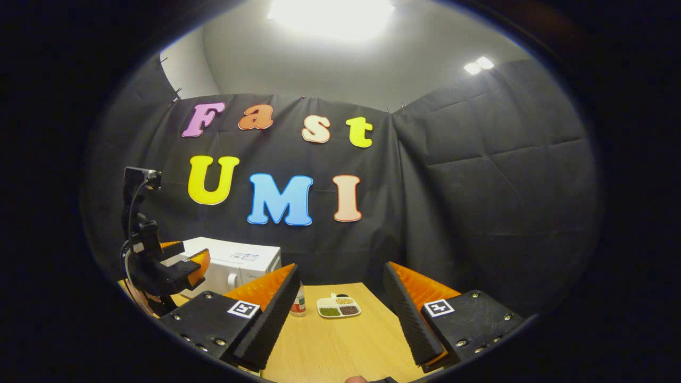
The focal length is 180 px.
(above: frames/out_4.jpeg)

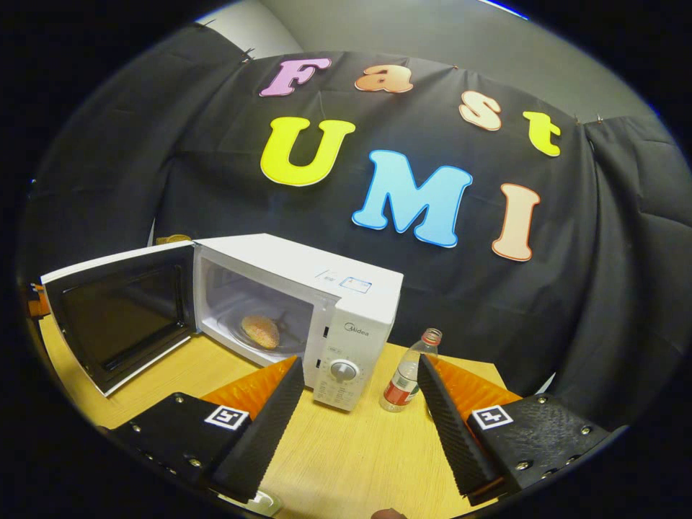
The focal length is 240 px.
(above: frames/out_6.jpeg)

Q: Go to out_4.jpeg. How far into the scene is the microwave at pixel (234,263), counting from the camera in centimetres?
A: about 39.4 centimeters
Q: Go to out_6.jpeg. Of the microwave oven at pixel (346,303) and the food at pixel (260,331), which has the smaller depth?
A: the microwave oven
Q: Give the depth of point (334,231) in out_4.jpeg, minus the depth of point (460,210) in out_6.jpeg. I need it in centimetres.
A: 25.0 centimeters
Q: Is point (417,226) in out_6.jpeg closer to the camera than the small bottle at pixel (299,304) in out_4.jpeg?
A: no
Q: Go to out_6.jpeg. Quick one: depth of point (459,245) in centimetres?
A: about 69.2 centimeters
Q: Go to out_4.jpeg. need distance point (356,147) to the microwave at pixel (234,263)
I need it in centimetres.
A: about 100.7 centimeters
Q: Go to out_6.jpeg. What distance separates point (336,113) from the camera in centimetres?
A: about 75.2 centimeters
